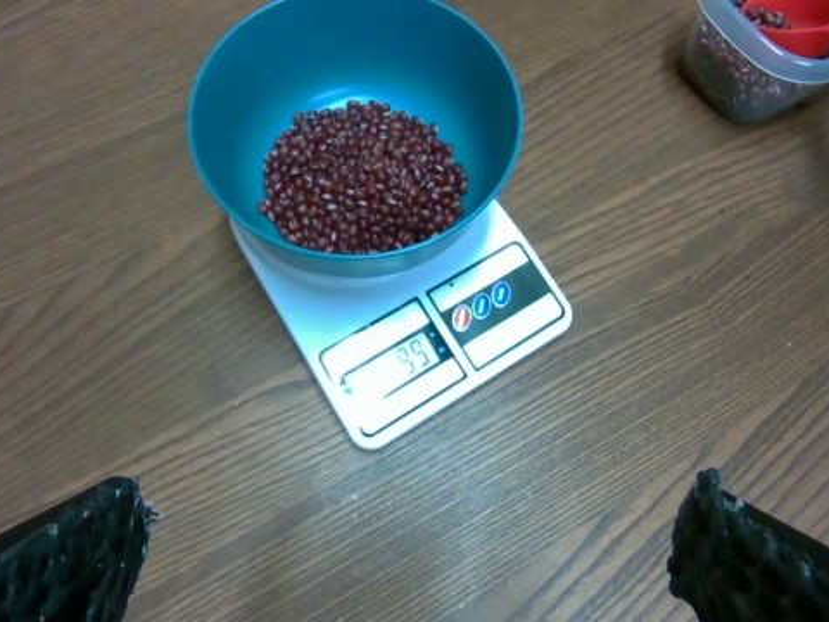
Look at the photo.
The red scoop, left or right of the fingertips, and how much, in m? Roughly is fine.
right: 0.26 m

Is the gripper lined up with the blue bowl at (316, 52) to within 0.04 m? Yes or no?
no

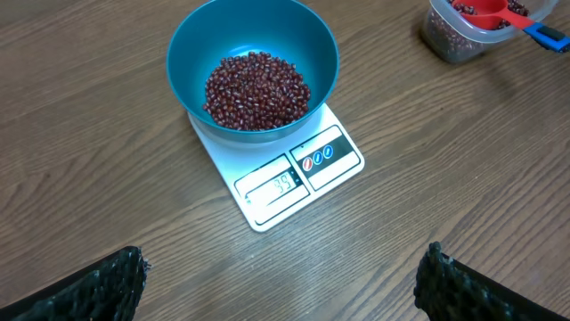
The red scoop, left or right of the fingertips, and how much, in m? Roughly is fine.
right: 0.27 m

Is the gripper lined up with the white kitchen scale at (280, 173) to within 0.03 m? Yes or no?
no

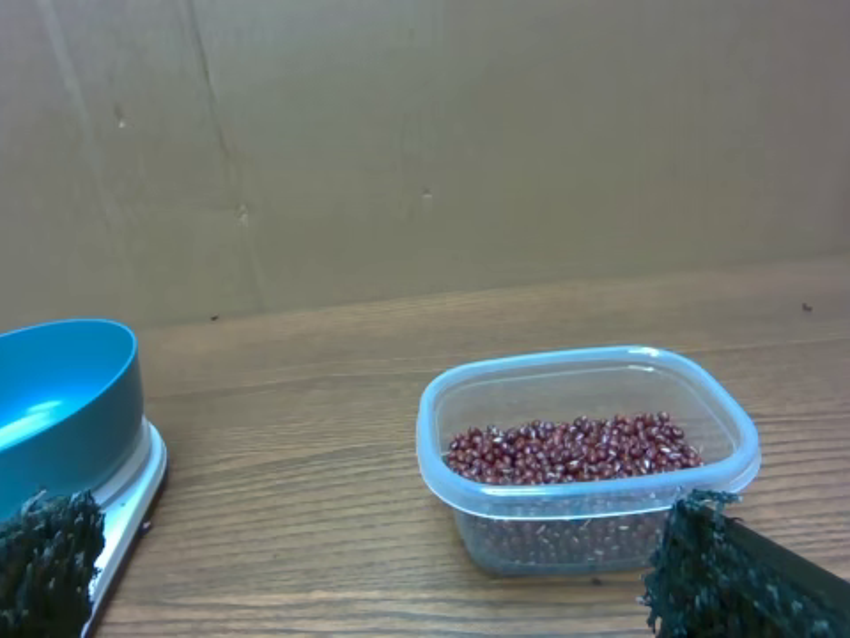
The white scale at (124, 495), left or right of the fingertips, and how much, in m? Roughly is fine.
left: 0.17 m

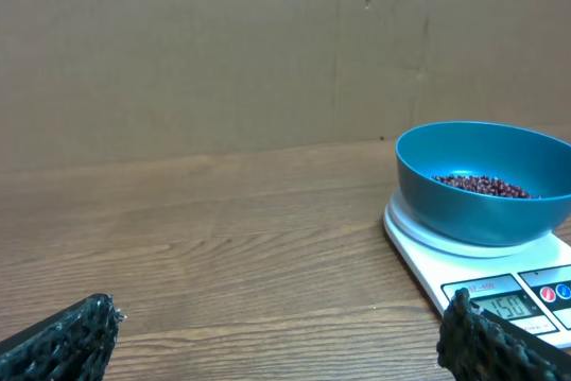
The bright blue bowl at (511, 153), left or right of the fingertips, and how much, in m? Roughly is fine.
right: 0.25 m

